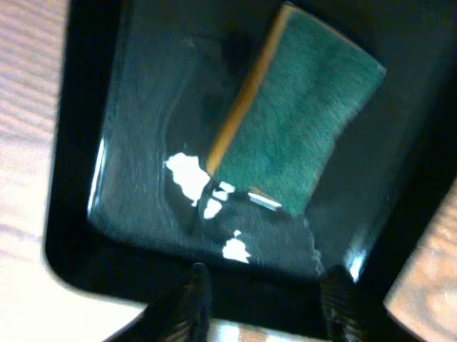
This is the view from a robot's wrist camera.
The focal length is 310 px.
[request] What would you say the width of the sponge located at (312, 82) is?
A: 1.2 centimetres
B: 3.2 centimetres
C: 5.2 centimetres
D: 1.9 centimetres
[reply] C
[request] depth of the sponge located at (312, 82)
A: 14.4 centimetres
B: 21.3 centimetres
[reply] A
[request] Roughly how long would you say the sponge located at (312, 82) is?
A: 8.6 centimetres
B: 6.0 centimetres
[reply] A
